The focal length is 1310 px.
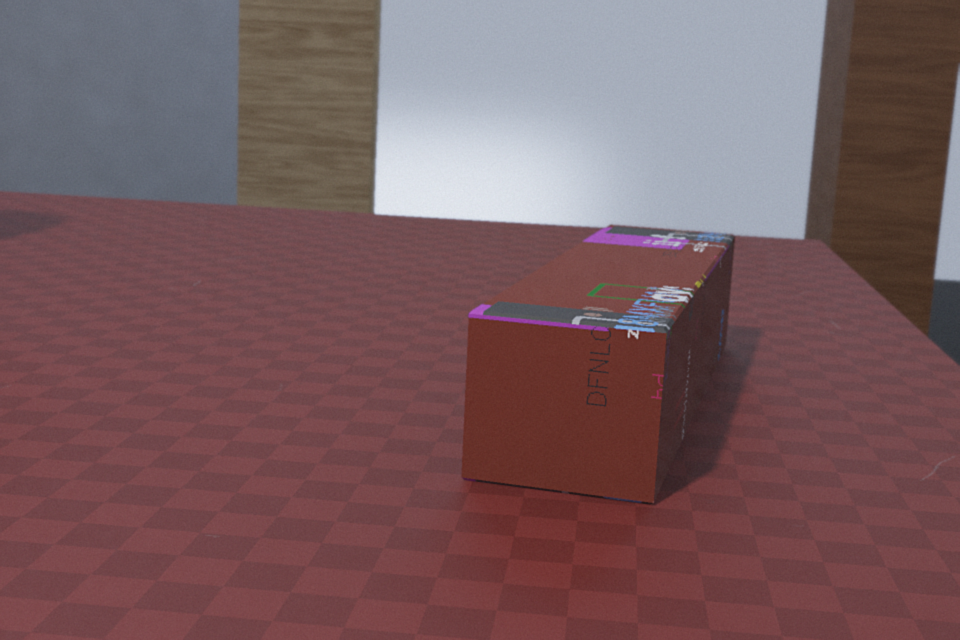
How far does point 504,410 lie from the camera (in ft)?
0.999

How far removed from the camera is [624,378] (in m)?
0.295

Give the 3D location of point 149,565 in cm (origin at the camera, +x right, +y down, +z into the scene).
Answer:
(-6.4, 4.7, 25.2)

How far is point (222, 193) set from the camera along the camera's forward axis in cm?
463.2

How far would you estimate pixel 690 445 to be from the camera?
0.348 m

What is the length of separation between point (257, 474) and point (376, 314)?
7.81 inches

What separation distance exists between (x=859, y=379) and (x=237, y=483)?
0.738 ft

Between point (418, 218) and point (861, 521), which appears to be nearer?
point (861, 521)

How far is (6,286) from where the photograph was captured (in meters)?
0.523

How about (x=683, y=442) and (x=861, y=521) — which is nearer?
(x=861, y=521)

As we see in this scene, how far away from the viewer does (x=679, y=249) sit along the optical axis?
1.375 ft

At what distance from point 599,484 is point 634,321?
0.038m

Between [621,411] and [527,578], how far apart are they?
2.24 inches

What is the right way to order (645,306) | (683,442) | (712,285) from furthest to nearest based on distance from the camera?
(712,285), (683,442), (645,306)

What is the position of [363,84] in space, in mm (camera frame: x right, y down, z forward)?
(-273, -552, 3065)

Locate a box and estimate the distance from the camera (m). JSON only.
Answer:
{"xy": [597, 363], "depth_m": 0.296}

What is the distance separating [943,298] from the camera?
14.766 ft

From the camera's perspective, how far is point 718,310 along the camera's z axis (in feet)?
1.396
